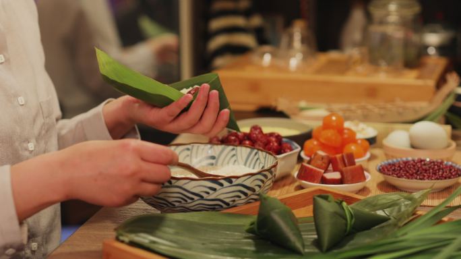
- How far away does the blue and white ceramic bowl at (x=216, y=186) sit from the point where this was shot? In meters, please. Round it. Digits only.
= 1.42
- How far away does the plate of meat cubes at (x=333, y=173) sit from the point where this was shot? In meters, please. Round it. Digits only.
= 1.64
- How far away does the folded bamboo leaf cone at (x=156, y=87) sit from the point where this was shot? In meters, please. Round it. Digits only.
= 1.52
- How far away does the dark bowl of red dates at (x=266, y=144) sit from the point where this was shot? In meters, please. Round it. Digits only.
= 1.72
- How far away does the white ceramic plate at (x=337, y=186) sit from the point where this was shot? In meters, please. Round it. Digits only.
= 1.60
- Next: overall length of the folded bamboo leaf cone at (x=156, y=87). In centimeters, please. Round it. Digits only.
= 20
